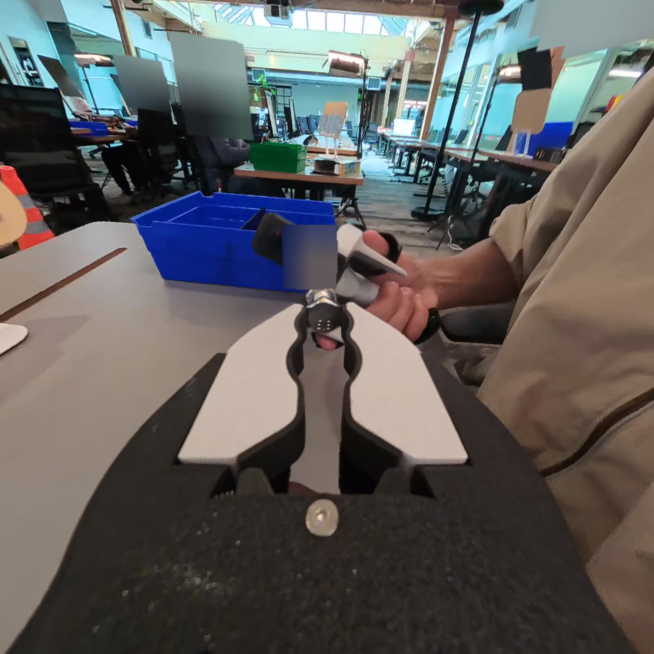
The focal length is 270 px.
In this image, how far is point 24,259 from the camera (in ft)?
1.652

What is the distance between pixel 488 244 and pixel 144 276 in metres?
0.559

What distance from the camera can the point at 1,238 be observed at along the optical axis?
29.0cm

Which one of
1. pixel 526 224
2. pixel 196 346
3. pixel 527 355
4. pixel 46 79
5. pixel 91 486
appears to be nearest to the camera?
pixel 91 486

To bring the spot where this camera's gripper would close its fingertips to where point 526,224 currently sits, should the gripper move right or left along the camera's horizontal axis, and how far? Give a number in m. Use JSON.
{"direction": "right", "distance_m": 0.269}

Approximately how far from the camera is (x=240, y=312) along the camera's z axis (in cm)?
40.7

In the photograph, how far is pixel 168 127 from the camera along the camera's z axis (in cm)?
290.2

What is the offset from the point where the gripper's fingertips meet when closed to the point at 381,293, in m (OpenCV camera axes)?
(0.051, -0.022, 0.107)

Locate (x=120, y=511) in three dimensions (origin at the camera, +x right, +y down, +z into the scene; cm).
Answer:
(-4.0, 3.6, 5.3)

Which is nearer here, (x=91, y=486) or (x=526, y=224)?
(x=91, y=486)

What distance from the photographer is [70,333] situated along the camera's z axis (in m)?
0.348

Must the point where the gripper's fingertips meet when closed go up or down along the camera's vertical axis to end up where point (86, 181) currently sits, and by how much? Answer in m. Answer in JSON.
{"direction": "up", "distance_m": 1.215}

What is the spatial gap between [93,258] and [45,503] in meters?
0.482

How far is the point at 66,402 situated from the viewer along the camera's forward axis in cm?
26.7

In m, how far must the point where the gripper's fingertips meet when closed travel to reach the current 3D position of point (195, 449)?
0.093

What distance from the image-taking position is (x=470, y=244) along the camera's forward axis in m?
2.866

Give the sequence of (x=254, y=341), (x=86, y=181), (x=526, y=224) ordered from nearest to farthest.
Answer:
(x=254, y=341) → (x=526, y=224) → (x=86, y=181)

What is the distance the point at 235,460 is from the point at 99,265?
0.605 meters

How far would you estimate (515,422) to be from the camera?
0.925 ft

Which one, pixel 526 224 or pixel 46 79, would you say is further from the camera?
pixel 46 79

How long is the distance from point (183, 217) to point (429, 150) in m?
4.748

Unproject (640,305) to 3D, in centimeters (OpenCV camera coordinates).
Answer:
(24.2, -1.7, 21.1)

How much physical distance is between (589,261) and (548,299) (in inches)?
1.72

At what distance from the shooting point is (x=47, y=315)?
1.225ft

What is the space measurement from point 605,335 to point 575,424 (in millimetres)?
84

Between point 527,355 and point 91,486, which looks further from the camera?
point 527,355

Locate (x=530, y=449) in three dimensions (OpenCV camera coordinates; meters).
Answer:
(0.203, 0.122, 0.274)
